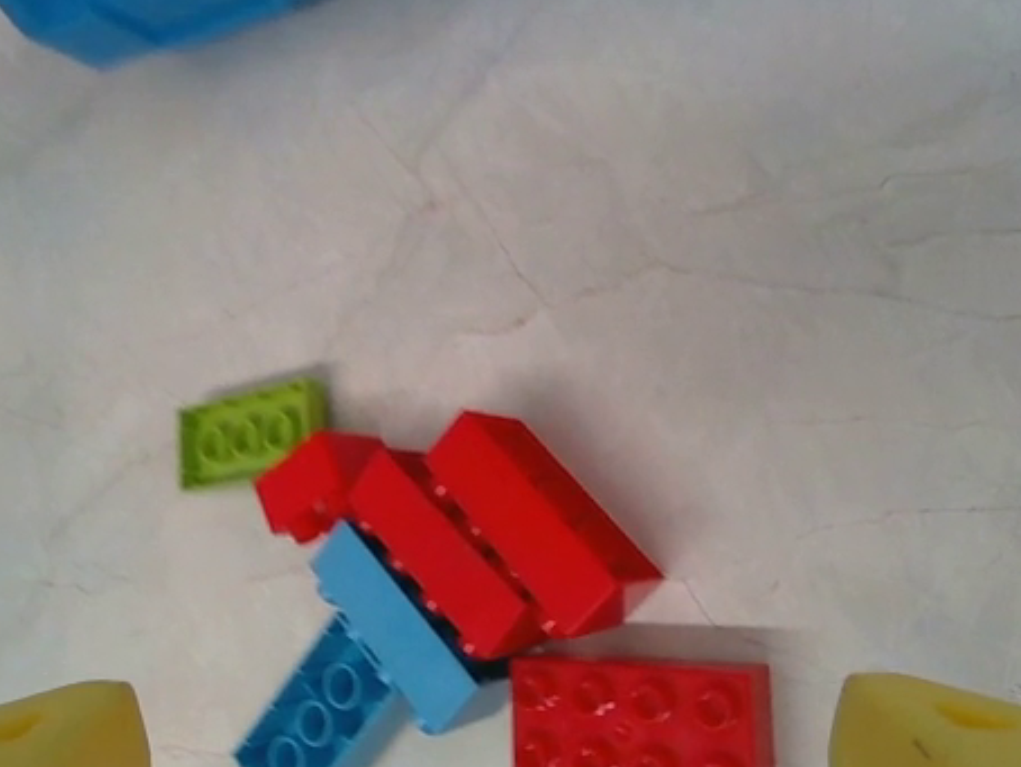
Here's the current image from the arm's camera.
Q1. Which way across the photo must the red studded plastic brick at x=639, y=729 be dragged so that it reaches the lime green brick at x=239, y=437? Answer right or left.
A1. left

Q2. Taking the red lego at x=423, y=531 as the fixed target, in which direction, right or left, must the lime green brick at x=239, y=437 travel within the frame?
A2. right

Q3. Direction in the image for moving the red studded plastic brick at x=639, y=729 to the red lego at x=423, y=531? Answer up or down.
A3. up

